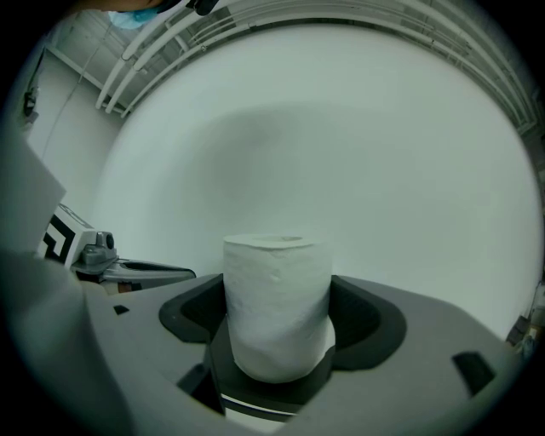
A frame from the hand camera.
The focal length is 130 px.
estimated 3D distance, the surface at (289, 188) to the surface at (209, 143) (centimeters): 22.4
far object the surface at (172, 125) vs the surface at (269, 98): surface at (172, 125)
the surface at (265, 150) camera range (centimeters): 24.6
